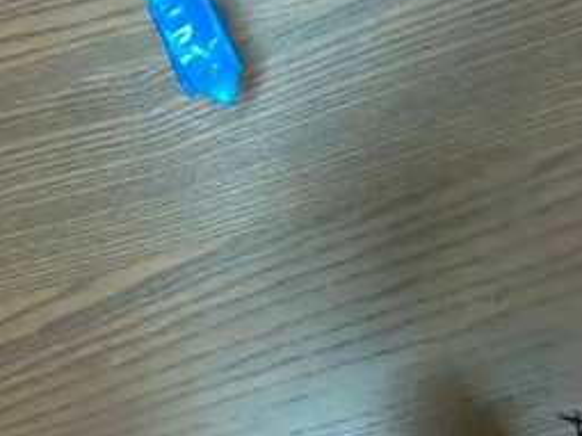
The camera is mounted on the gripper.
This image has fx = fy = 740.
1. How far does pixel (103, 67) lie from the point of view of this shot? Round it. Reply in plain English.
Close to 35 centimeters.
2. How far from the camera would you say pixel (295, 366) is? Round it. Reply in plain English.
37 centimeters.
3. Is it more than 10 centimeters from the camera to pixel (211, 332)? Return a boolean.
true
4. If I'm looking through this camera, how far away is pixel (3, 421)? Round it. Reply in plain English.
It's roughly 39 centimeters from the lens.
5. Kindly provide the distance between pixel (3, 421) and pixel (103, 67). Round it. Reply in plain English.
~20 centimeters
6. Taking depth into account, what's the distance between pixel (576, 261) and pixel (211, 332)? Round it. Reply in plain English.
It comes to 17 centimeters.
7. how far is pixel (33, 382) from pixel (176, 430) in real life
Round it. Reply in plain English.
About 8 centimeters apart.
